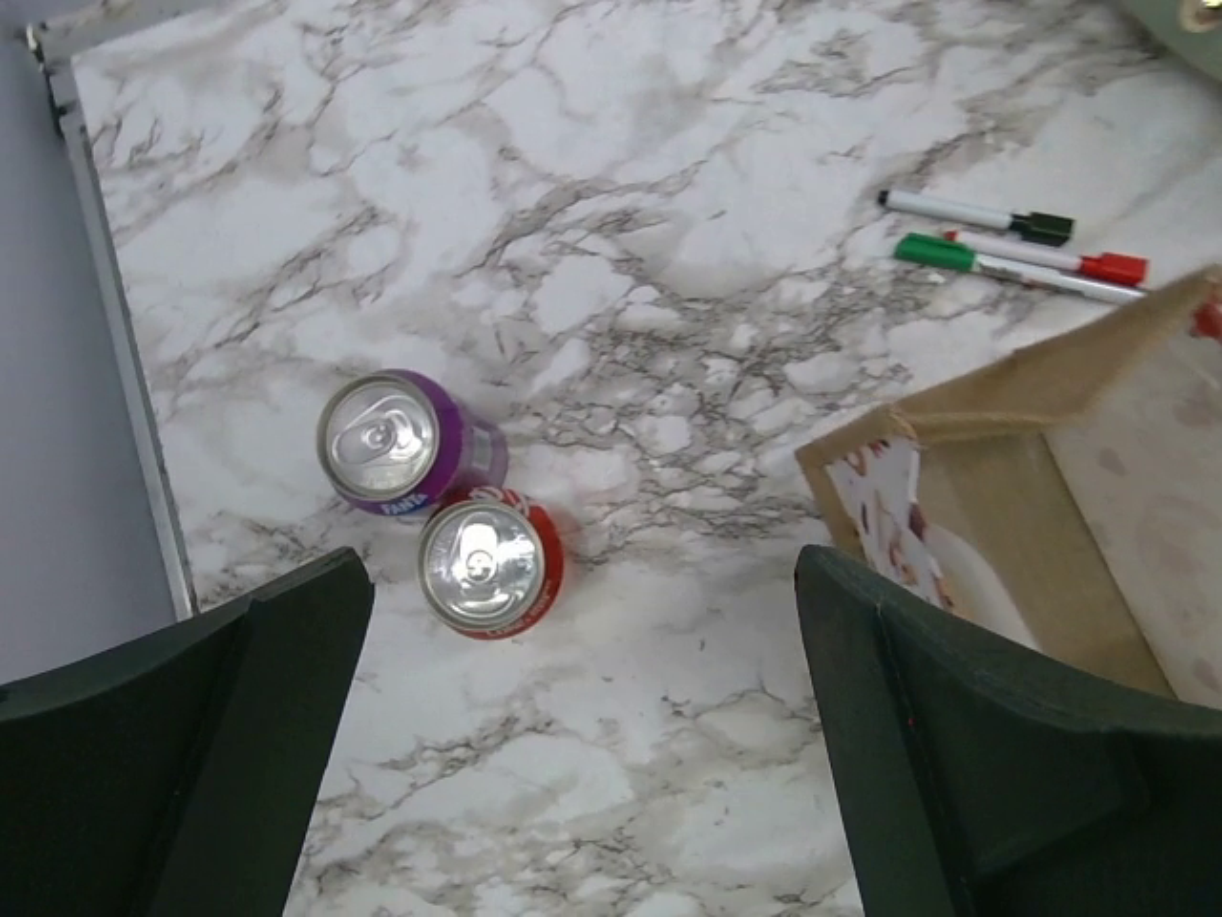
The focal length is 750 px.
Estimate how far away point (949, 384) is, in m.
0.41
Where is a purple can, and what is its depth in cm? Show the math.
Pixel: (401, 440)
Endpoints: (323, 464), (476, 416)
Apparent size = √((476 - 323)² + (464 - 416)²) = 160 px
Real size ≈ 7.0 cm
Depth = focal length · real size / apparent size = 750 · 7.0 / 160 = 32.8 cm
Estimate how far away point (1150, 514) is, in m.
0.33
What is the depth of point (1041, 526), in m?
0.40
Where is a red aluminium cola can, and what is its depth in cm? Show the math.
Pixel: (489, 545)
Endpoints: (491, 486), (491, 639)
Apparent size = 639 - 486 = 153 px
Real size ≈ 6.4 cm
Depth = focal length · real size / apparent size = 750 · 6.4 / 153 = 31.4 cm
